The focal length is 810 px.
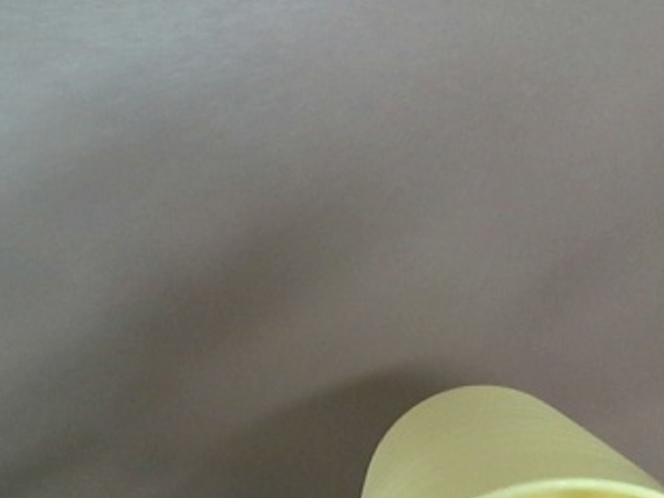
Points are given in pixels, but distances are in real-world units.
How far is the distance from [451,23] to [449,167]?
0.039 metres

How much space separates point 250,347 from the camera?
0.233m

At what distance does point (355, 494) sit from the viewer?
0.819ft

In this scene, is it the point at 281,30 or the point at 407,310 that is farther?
the point at 407,310

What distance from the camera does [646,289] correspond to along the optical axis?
252 millimetres

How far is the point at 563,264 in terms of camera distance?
9.64 inches

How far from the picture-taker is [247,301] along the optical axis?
229 mm

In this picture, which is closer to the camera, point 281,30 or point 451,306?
point 281,30

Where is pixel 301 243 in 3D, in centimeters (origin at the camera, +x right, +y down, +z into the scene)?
(-0.8, -0.1, 22.8)

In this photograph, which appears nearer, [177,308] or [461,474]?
[461,474]

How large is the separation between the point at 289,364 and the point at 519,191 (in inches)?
3.35

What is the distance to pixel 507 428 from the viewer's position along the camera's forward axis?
0.551 feet

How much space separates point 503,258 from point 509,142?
1.37 inches

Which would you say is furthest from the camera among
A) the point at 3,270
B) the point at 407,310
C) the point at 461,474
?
the point at 407,310

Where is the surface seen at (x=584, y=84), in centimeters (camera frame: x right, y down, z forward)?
(7.5, -4.9, 23.4)

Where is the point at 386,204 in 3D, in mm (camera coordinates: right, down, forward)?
(16, -13, 230)

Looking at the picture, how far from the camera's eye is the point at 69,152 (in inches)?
8.36

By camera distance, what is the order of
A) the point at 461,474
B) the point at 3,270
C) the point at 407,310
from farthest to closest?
1. the point at 407,310
2. the point at 3,270
3. the point at 461,474

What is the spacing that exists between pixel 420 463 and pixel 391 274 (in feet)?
0.268

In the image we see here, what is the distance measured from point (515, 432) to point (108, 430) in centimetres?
12.1

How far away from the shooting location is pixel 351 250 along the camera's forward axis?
0.231 meters

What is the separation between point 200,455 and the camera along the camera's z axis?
237 millimetres

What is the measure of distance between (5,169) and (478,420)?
0.133 meters
